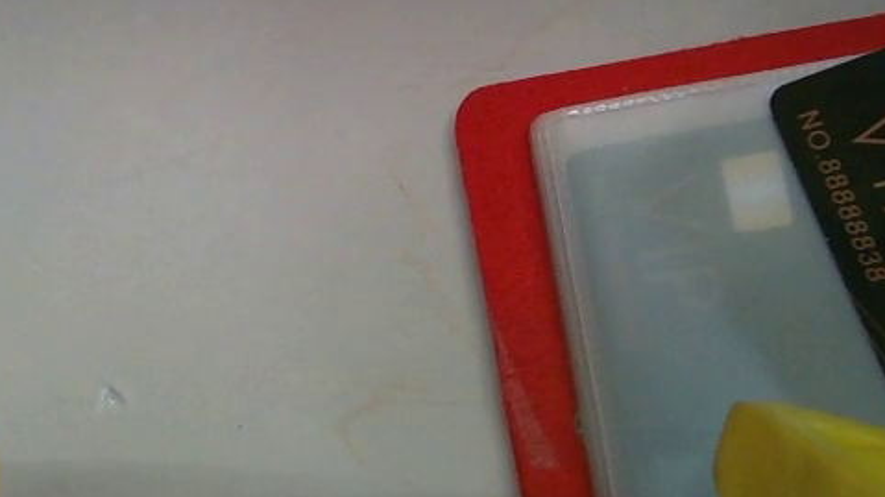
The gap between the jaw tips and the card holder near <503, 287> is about 0.04 meters.
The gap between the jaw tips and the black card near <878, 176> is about 0.08 meters.
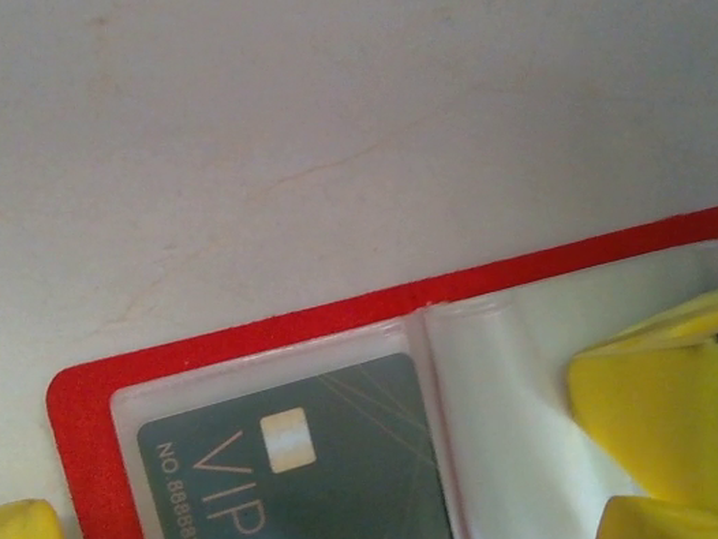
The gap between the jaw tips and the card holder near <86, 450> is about 0.05 meters.
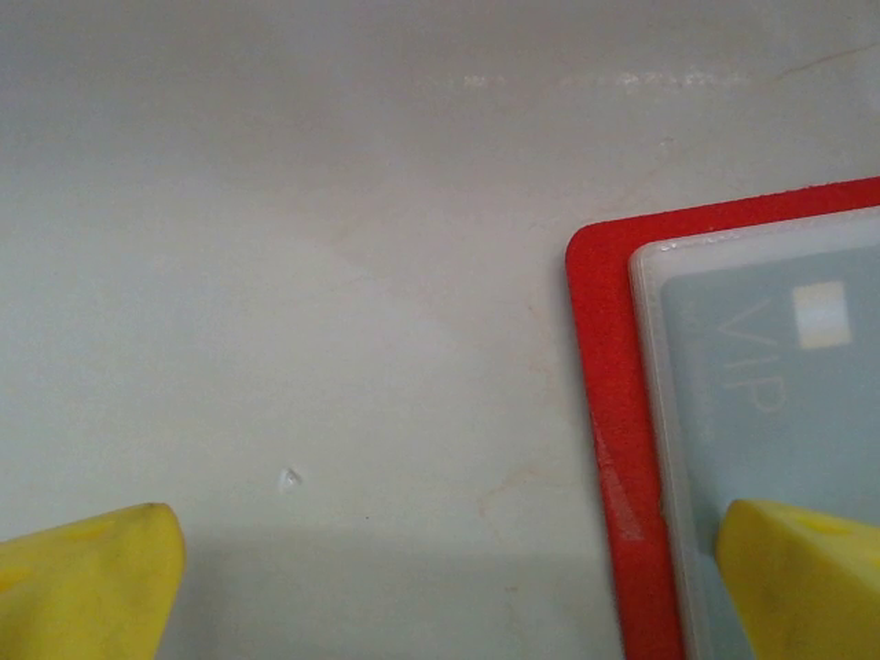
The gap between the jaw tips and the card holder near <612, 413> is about 0.04 meters.
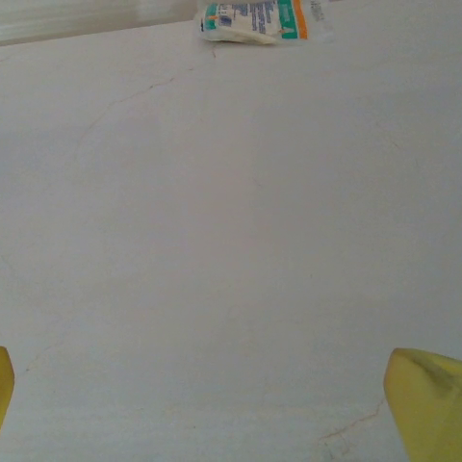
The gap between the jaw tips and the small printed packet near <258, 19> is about 0.35 meters.
